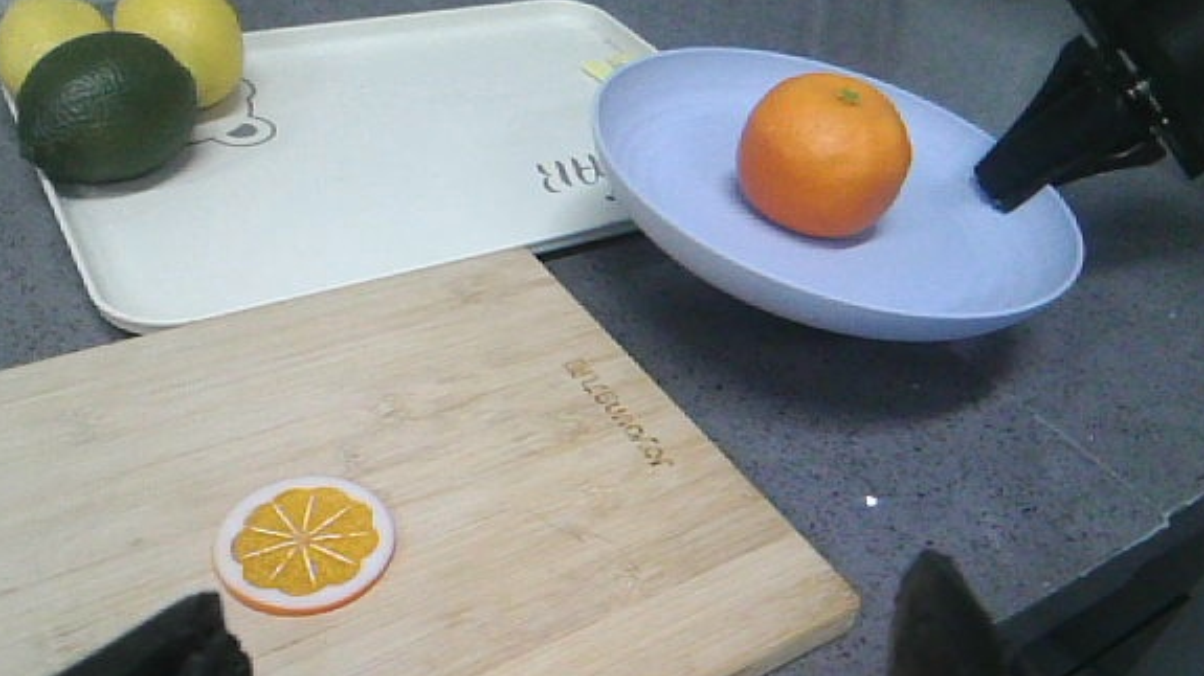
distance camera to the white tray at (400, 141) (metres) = 0.568
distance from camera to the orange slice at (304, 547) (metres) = 0.336
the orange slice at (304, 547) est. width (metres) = 0.056
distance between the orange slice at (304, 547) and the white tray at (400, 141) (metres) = 0.308
